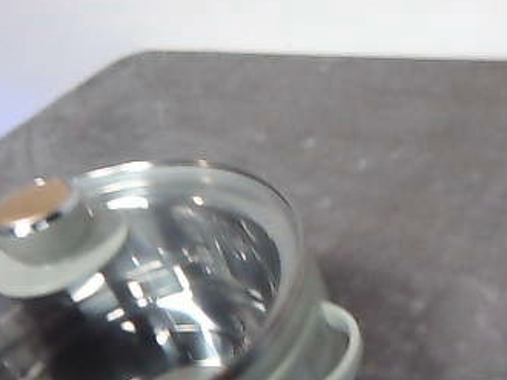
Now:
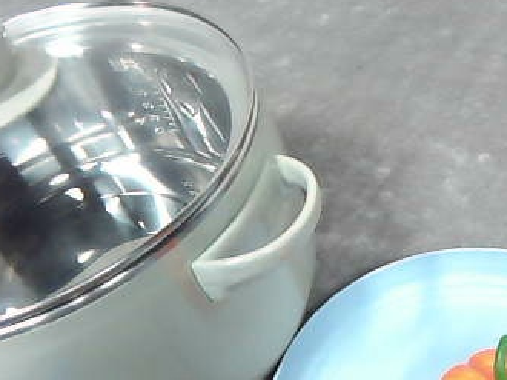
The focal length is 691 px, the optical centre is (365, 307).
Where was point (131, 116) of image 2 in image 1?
[186, 254]
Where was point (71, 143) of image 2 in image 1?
[129, 281]
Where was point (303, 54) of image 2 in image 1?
[343, 196]
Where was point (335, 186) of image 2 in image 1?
[372, 320]
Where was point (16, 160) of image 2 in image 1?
[77, 297]
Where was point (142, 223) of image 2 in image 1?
[189, 354]
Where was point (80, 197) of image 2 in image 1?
[132, 329]
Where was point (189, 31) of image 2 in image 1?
[244, 187]
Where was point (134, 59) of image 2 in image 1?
[194, 210]
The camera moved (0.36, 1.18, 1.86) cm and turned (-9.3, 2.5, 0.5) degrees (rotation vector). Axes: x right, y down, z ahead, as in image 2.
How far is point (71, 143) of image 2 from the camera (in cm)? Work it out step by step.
Match in image 1: (129, 281)
Lens distortion: small
With the camera's turn undone = (129, 281) rotated by (9.3, -2.5, -0.5) degrees = (89, 168)
Parallax in y = 168 - 143 = 25 px
Pixels from centre = 168 - 307 = -139 px
Depth = (focal length * move down - pixels from centre * move ahead) / parallax = (691 * 1.18 - (-139) * 1.86) / 25 = (815.38 - (-258.54)) / 25 = 1073.92 / 25 = 43.0 cm
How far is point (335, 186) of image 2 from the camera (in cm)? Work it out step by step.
Match in image 1: (372, 320)
Lens distortion: small
With the camera's turn undone = (372, 320) rotated by (9.3, -2.5, -0.5) degrees = (341, 207)
Parallax in y = 207 - 186 = 21 px
Pixels from centre = 207 - 307 = -100 px
Depth = (focal length * move down - pixels from centre * move ahead) / parallax = (691 * 1.18 - (-100) * 1.86) / 21 = (815.38 - (-186)) / 21 = 1001.38 / 21 = 47.7 cm
